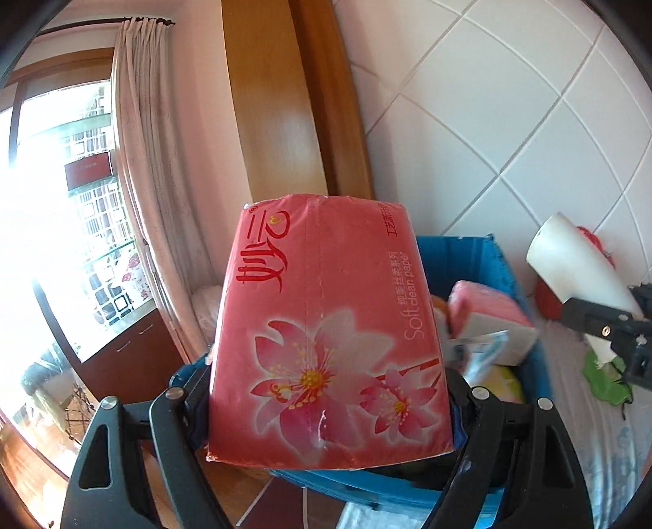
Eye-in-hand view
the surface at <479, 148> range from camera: 58.6 centimeters
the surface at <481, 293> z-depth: 26.3 centimeters
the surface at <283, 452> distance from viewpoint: 6.3 centimeters
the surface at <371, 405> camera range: 7.1 centimeters
